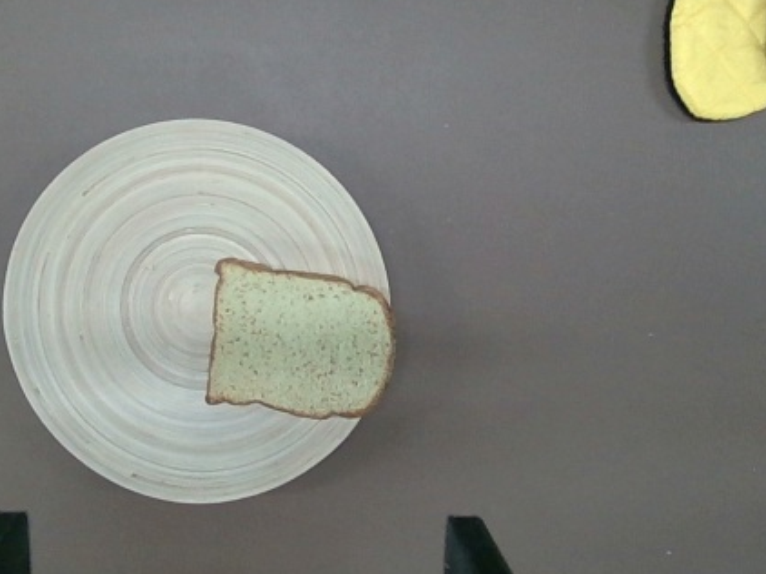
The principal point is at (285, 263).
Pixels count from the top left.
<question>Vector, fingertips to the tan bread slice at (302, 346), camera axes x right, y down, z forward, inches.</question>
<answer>(0.9, 0.0, 14.8)</answer>
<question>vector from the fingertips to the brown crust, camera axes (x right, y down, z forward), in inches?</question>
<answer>(-0.7, -2.4, 15.1)</answer>
